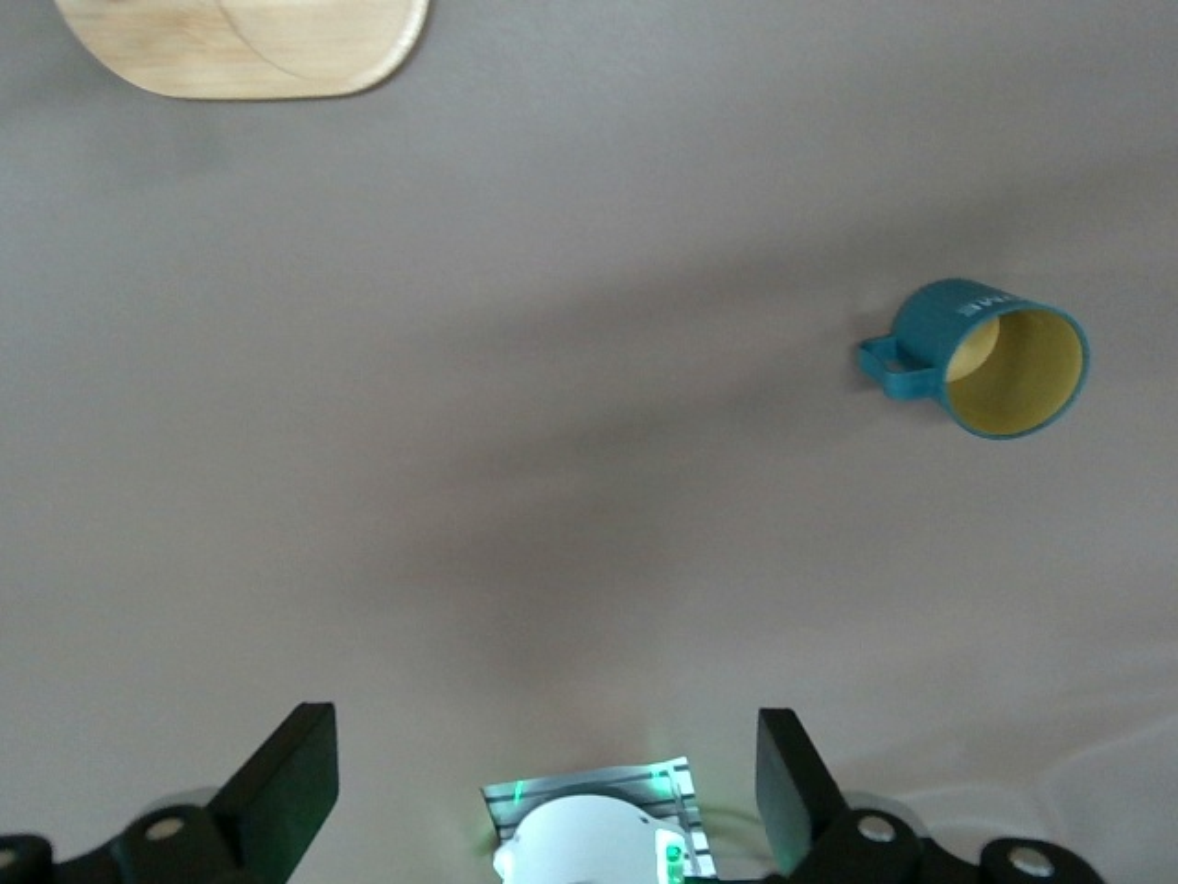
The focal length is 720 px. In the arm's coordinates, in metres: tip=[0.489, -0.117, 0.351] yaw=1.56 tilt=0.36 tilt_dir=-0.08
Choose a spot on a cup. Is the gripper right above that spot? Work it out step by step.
Cup: pixel (1000, 358)
Spot straight below the gripper: (590, 314)
Offset right in the picture ≈ 0.279 m
Offset up in the picture ≈ -0.030 m
Picture right, in the arm's axes = (cos(yaw), sin(yaw)) = (cos(1.56), sin(1.56)) = (0.011, 1.000)
Picture up, in the arm's axes = (-sin(yaw), cos(yaw)) = (-1.000, 0.011)
Move = offset right · picture right + offset up · picture up = 0.279 · (0.011, 1.000) + (-0.030) · (-1.000, 0.011) = (0.033, 0.279) m
New position = tip + move = (0.489, -0.117) + (0.033, 0.279) = (0.522, 0.162) m
Distance to move = √(0.033² + 0.279²) = 0.281 m
Lined up (within 0.02 m)? 0.281 ≥ 0.02, so no
